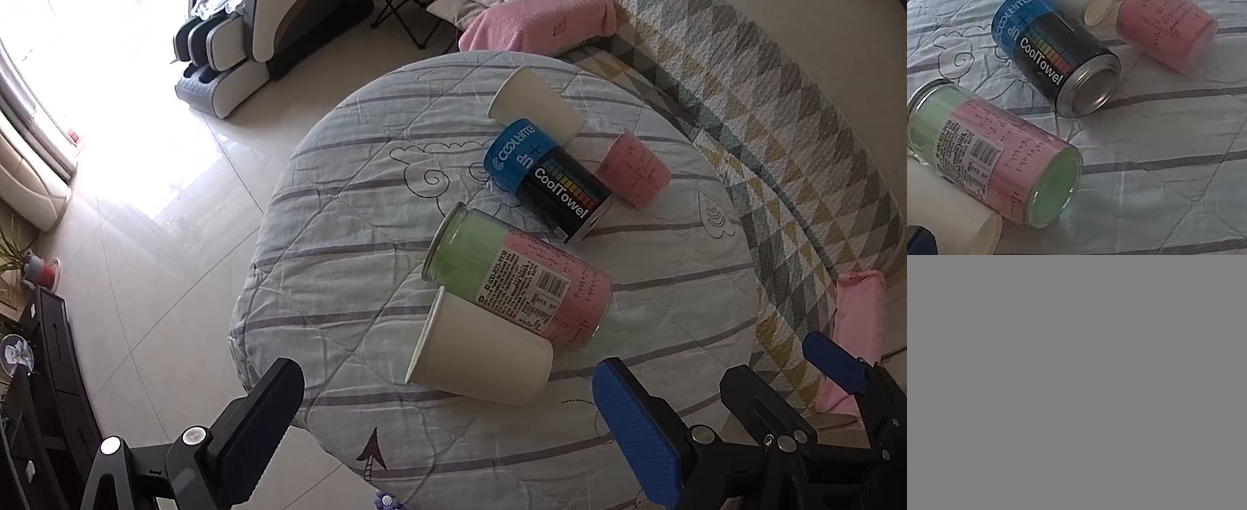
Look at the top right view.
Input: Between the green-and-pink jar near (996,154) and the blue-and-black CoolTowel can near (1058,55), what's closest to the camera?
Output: Of the green-and-pink jar near (996,154) and the blue-and-black CoolTowel can near (1058,55), nearest the camera position is the green-and-pink jar.
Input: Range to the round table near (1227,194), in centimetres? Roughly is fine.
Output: From the lens, the round table near (1227,194) is about 27 cm away.
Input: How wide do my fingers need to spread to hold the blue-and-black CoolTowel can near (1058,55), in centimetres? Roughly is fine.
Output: In reality, the blue-and-black CoolTowel can near (1058,55) is 6 cm wide.
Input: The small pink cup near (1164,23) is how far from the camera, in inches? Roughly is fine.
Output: In this image, the depth of the small pink cup near (1164,23) is roughly 12 in.
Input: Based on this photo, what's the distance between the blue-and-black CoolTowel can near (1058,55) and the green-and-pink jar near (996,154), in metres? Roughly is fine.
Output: The 3D distance between the blue-and-black CoolTowel can near (1058,55) and the green-and-pink jar near (996,154) comes to 0.09 m.
